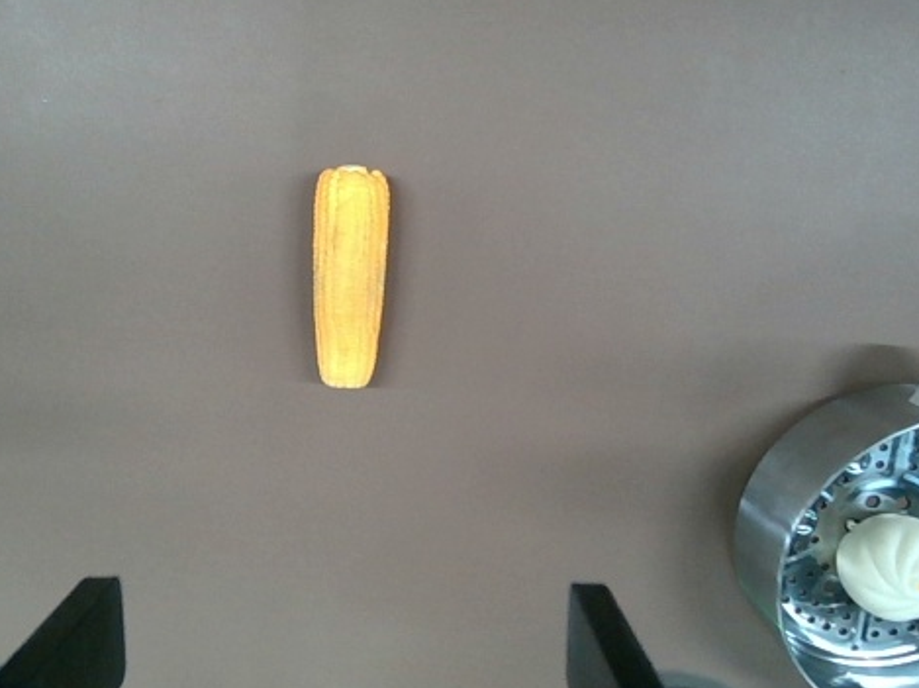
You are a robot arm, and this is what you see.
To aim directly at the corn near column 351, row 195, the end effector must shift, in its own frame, up.
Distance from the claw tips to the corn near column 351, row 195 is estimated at 15 inches.
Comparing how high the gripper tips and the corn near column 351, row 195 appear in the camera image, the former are lower.
